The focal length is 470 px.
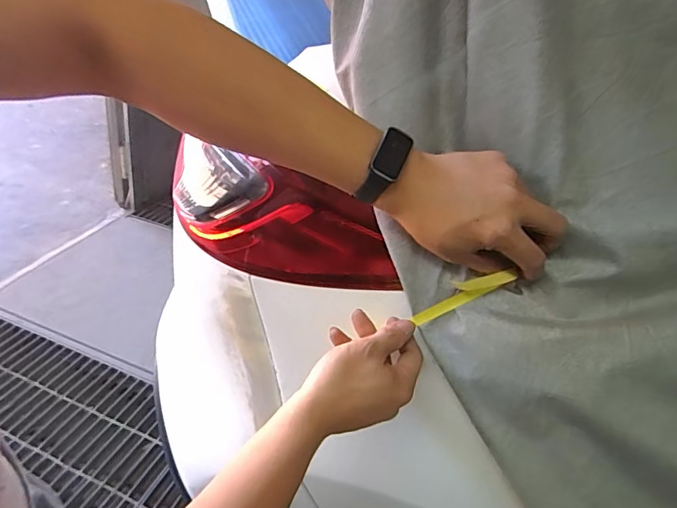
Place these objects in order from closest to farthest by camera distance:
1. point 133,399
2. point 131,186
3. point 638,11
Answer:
1. point 638,11
2. point 133,399
3. point 131,186

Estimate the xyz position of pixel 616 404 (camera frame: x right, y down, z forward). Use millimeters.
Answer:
(221, 120, 370)

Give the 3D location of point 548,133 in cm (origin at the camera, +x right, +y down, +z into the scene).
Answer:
(16.7, -9.6, 36.9)

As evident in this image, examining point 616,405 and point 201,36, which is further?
point 616,405

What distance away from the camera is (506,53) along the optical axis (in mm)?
367

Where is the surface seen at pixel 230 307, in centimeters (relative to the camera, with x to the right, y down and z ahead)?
(-13.6, 6.7, 58.7)

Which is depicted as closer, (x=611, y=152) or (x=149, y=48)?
(x=149, y=48)

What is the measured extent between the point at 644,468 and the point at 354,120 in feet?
1.22

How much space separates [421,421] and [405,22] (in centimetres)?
41.3

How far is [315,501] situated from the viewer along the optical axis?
0.58 m

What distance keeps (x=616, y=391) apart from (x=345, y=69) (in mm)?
355

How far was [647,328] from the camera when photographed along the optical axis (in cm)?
36.7

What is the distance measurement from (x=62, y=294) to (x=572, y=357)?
83.91 inches

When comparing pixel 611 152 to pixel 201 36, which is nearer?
pixel 201 36

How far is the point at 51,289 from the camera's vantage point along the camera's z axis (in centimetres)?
201.7

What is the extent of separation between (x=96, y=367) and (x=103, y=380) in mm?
65

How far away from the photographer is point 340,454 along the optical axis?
0.55 meters

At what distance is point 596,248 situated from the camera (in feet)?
1.24

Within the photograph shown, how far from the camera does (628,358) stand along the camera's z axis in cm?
36.6

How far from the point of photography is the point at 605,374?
37.1 centimetres

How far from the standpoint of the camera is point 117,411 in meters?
1.59

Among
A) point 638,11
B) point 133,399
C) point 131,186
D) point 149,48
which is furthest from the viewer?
point 131,186

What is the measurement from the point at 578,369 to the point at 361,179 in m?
0.23
